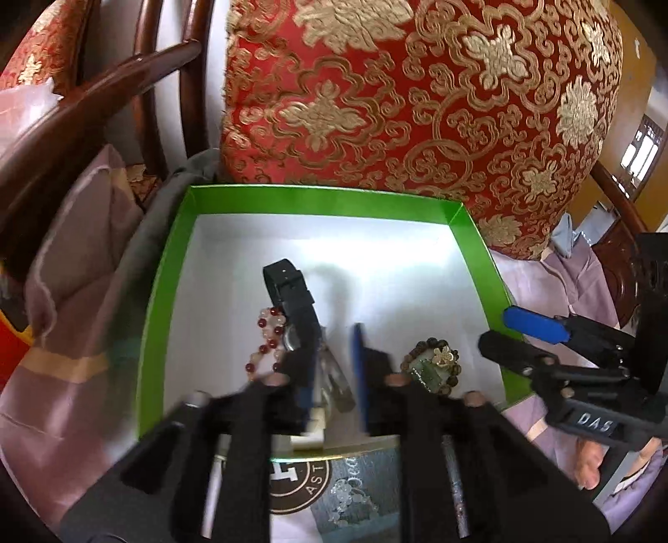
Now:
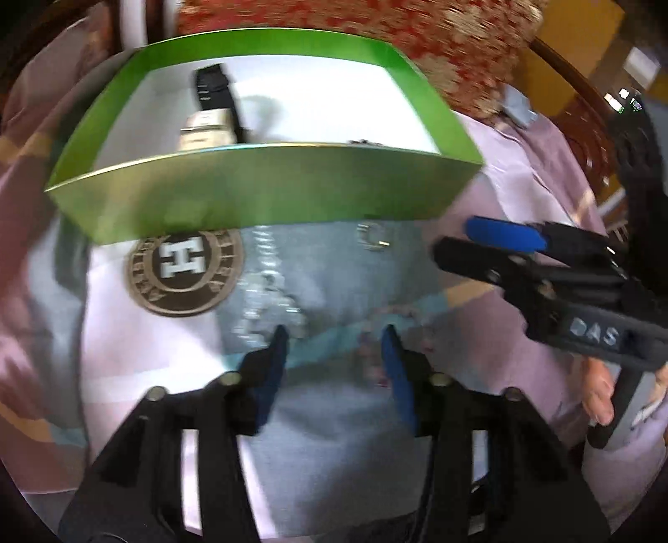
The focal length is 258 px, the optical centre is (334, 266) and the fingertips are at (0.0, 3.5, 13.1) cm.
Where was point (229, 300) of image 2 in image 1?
[322, 501]
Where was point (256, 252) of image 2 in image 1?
[342, 465]
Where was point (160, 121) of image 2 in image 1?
[225, 294]
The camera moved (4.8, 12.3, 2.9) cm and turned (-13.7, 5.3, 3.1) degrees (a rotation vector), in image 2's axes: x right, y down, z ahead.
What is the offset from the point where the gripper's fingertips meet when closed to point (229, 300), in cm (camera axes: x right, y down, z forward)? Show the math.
In image 1: (322, 501)
Lens distortion: too large to triangulate
Estimated depth ≈ 14.4 cm
Right of the camera ≈ -6.2 cm
Down from the camera ≈ 2.1 cm
Offset = (right, down, depth) - fingertips = (-6.2, 2.1, 14.4) - (0.0, 3.5, 13.1) = (-6.2, -1.4, 1.3) cm
Is that point where the fingertips would close? no
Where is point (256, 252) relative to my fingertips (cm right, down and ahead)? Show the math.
In image 1: (342, 465)
Lens distortion: too large to triangulate
Estimated depth ≈ 16.1 cm
Right of the camera = (x - centre x) × depth / focal length = (256 - 334) × 16.1 / 258 = -4.9 cm
Down from the camera = (y - centre y) × depth / focal length = (252 - 266) × 16.1 / 258 = -0.9 cm
Offset = (right, down, depth) - fingertips = (-4.9, -0.9, 16.1) - (0.0, 3.5, 13.1) = (-4.9, -4.4, 3.0) cm
Is that point where the fingertips would close? no
